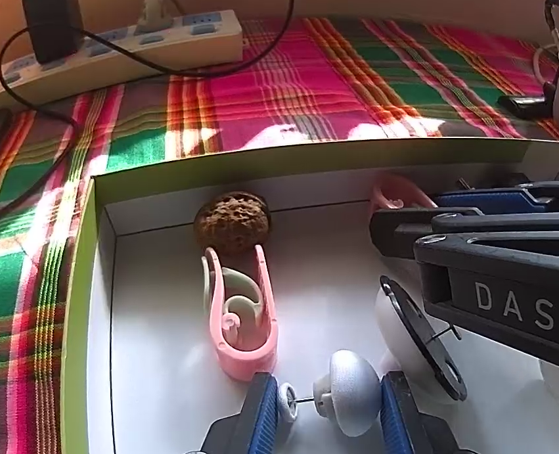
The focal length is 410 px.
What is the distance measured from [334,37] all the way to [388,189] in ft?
0.805

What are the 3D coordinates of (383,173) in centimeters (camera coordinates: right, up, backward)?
(4.5, 2.4, -17.3)

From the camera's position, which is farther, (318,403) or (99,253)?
(99,253)

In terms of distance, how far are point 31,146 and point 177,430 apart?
0.220m

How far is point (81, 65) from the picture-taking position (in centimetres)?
26.7

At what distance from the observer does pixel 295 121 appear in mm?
236

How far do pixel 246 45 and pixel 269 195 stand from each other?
21.0 centimetres

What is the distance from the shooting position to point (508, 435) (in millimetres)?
109

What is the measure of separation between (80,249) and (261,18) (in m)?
0.347

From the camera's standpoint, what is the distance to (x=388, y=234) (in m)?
0.147

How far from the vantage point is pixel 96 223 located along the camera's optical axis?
0.471ft

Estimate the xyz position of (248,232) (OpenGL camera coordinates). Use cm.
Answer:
(-1.1, -0.2, -14.4)

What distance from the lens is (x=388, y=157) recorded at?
0.549ft

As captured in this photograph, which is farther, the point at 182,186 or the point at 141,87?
the point at 141,87

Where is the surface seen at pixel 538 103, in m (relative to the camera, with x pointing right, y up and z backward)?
(0.205, 0.108, -0.270)

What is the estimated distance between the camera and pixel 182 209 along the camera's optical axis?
0.166m

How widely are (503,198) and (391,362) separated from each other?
7.3 centimetres

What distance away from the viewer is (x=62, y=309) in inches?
5.74

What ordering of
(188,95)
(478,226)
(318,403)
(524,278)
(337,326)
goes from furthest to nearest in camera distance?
(188,95) → (337,326) → (318,403) → (478,226) → (524,278)

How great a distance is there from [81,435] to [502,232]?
0.116 m

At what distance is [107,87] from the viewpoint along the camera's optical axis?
0.284m

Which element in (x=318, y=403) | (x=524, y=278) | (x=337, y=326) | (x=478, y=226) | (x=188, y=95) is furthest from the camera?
(x=188, y=95)

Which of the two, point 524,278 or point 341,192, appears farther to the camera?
point 341,192
